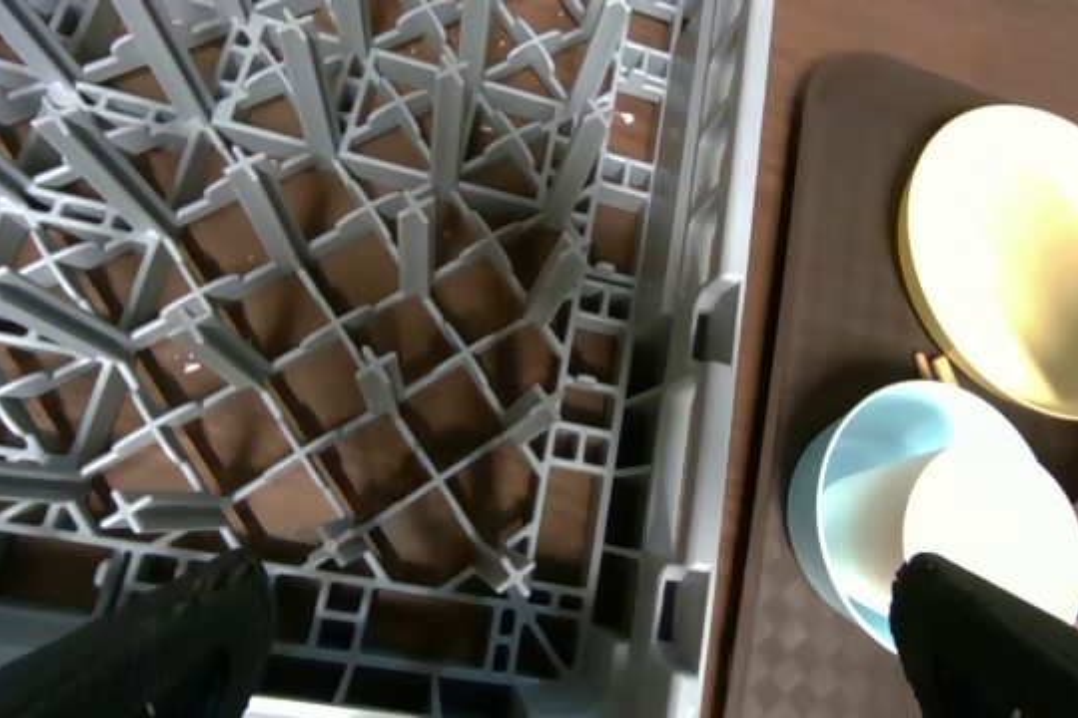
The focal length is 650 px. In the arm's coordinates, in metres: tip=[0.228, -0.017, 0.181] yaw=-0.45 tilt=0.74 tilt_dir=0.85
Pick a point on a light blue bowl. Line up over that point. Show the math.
Light blue bowl: pixel (919, 417)
Going straight down, the gripper lands at: (465, 547)
Offset right in the picture ≈ 0.204 m
Offset up in the picture ≈ 0.060 m
Picture right, in the arm's axes = (cos(yaw), sin(yaw)) = (cos(-0.45), sin(-0.45)) = (0.900, -0.435)
Picture up, in the arm's axes = (-sin(yaw), cos(yaw)) = (0.435, 0.900)
Move = offset right × picture right + offset up × picture up = 0.204 × (0.900, -0.435) + 0.060 × (0.435, 0.900) = (0.210, -0.035) m
Goal = tip + move = (0.228, -0.017) + (0.210, -0.035) = (0.438, -0.052) m
Distance to move = √(0.210² + (-0.035)²) = 0.213 m
Already lined up (within 0.02 m)? 0.213 ≥ 0.02, so no
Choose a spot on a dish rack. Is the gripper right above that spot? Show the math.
Dish rack: pixel (545, 415)
Going straight down, the gripper lands at: (465, 547)
Offset right in the picture ≈ 0.020 m
Offset up in the picture ≈ 0.048 m
Picture right, in the arm's axes = (cos(yaw), sin(yaw)) = (cos(-0.45), sin(-0.45)) = (0.900, -0.435)
Picture up, in the arm's axes = (-sin(yaw), cos(yaw)) = (0.435, 0.900)
Move = offset right × picture right + offset up × picture up = 0.020 × (0.900, -0.435) + 0.048 × (0.435, 0.900) = (0.039, 0.035) m
Goal = tip + move = (0.228, -0.017) + (0.039, 0.035) = (0.267, 0.018) m
Distance to move = √(0.039² + 0.035²) = 0.052 m
Lined up (within 0.02 m)? 0.052 ≥ 0.02, so no
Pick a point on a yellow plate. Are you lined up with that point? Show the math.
Yellow plate: pixel (1039, 260)
Going straight down, the gripper lands at: (465, 547)
Offset right in the picture ≈ 0.322 m
Offset up in the picture ≈ 0.161 m
Picture right, in the arm's axes = (cos(yaw), sin(yaw)) = (cos(-0.45), sin(-0.45)) = (0.900, -0.435)
Picture up, in the arm's axes = (-sin(yaw), cos(yaw)) = (0.435, 0.900)
Move = offset right × picture right + offset up × picture up = 0.322 × (0.900, -0.435) + 0.161 × (0.435, 0.900) = (0.360, 0.005) m
Goal = tip + move = (0.228, -0.017) + (0.360, 0.005) = (0.588, -0.012) m
Distance to move = √(0.360² + 0.005²) = 0.360 m
Lined up (within 0.02 m)? 0.360 ≥ 0.02, so no
